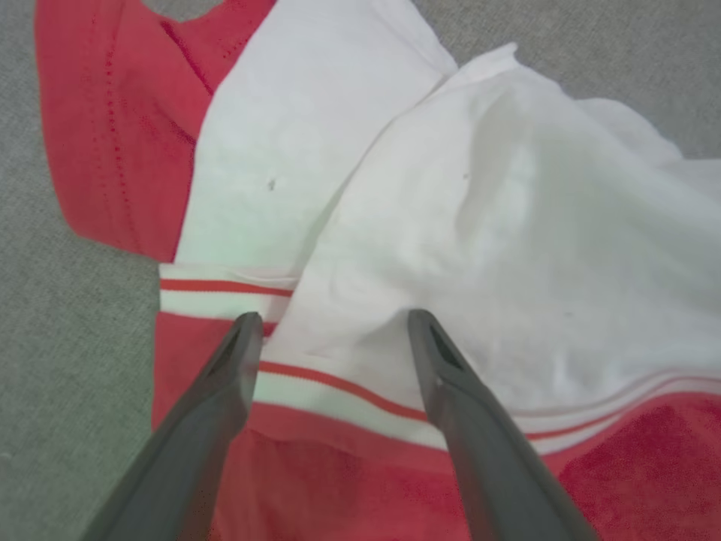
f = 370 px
- Say which is more distant from the camera: pixel x=76, y=469 or pixel x=553, y=71.
- Pixel x=553, y=71.
- Which is closer to the camera if you compare pixel x=671, y=82 and pixel x=141, y=409?
- Pixel x=141, y=409.
- i need the depth for pixel x=720, y=43
[inches]
- 6.2 in.
